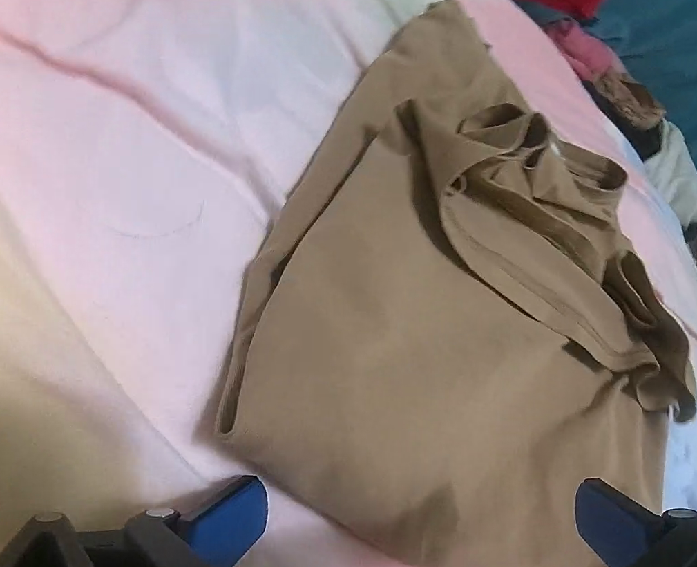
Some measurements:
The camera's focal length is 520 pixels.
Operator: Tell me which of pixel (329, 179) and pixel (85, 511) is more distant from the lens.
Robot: pixel (329, 179)
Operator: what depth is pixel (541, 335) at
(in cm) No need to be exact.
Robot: 24 centimeters
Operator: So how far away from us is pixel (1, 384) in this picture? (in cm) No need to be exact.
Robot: 12 centimeters
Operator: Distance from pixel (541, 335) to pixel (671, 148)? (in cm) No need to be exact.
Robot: 131 centimeters
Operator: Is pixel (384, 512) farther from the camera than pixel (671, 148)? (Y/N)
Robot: N
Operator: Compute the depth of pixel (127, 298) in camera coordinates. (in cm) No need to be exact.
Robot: 16 centimeters
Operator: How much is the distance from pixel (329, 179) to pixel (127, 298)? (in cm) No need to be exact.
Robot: 11 centimeters
